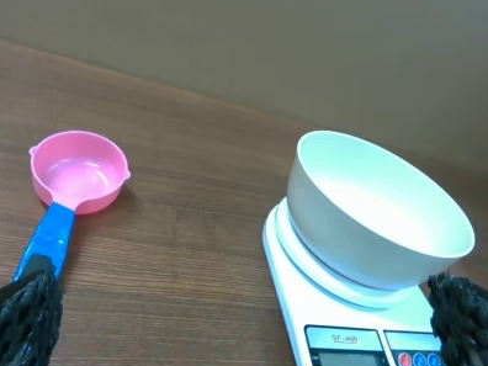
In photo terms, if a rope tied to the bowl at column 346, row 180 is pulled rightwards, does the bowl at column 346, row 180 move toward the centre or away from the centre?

away from the centre

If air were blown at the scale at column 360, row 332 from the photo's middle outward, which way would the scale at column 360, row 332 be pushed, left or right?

right

